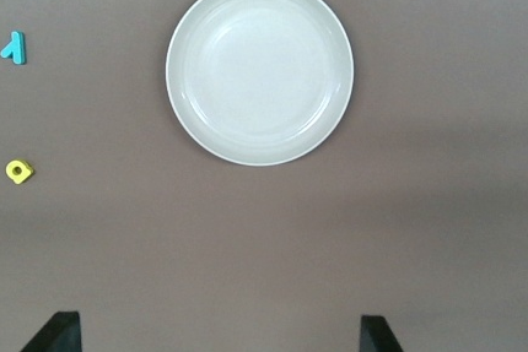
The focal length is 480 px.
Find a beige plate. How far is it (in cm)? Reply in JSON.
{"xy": [259, 72], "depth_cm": 52.3}
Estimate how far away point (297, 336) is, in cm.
61.2
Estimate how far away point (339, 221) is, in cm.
57.1
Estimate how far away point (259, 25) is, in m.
0.509
